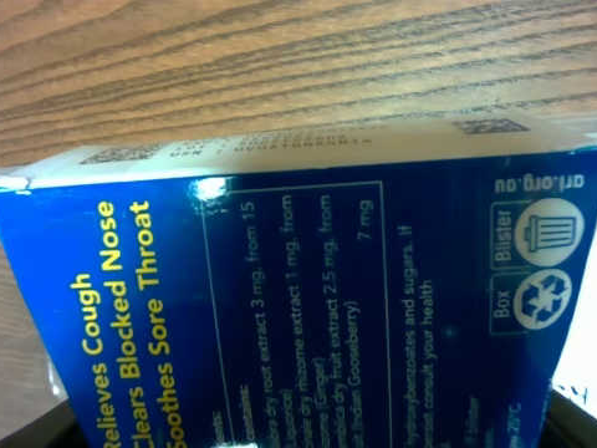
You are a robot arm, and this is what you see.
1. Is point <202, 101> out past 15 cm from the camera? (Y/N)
Y.
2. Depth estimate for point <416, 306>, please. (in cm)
Around 5.5 cm.
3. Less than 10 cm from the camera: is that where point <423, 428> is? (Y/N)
Y.
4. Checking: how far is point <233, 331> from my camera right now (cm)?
Around 5.8 cm.
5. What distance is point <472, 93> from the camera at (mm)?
Around 168 mm.
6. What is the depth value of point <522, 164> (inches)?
Around 1.9 in.
